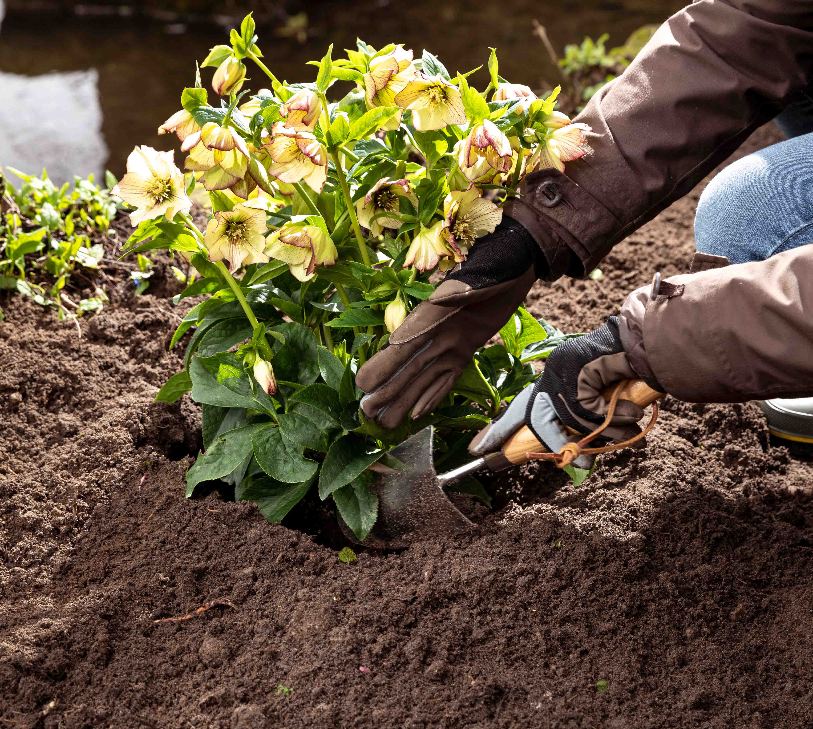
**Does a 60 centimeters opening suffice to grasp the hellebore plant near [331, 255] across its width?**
Yes.

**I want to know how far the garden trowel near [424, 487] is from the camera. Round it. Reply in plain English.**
Depth: 100 centimeters.

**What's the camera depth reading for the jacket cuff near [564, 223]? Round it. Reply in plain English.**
97 centimeters, roughly.

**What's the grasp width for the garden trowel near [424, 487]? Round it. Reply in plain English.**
10 centimeters

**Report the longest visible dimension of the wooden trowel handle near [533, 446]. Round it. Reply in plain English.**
That's around 14 centimeters.

